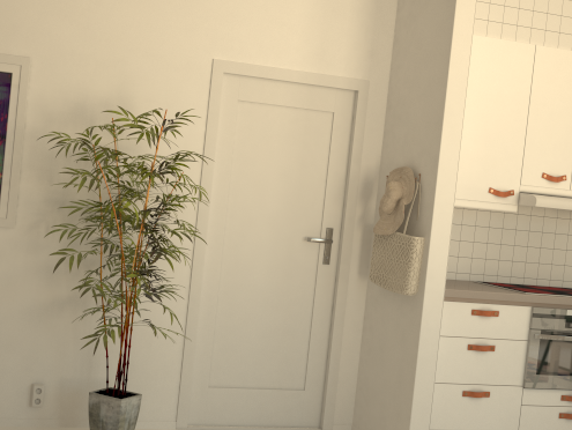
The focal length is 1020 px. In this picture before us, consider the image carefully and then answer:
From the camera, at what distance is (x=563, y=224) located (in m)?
6.55

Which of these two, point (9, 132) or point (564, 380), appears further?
point (564, 380)

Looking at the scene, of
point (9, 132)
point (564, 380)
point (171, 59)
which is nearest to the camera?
point (9, 132)

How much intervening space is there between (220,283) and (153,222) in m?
0.72

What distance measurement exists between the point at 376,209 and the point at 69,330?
1.89m

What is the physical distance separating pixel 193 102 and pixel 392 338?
1.69 meters

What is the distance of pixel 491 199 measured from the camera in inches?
233

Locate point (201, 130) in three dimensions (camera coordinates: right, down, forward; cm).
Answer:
(-46, -46, 554)

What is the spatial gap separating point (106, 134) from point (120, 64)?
378mm

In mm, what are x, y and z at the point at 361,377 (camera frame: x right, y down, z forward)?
(427, 937, 5998)

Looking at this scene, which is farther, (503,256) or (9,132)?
(503,256)

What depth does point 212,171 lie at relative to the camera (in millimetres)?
5574

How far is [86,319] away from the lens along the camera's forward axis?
5.35 meters

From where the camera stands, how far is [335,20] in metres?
5.82

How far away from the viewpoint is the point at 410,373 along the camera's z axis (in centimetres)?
552

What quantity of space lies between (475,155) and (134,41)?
78.9 inches

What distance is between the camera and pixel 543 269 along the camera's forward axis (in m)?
6.51

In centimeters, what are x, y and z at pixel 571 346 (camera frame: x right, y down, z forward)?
(158, 73, 592)

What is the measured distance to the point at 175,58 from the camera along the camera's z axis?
5.45 m

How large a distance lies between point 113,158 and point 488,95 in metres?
2.17

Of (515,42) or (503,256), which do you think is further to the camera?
(503,256)

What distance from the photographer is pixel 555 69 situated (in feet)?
19.8

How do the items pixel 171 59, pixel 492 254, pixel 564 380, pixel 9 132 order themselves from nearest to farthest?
pixel 9 132 < pixel 171 59 < pixel 564 380 < pixel 492 254
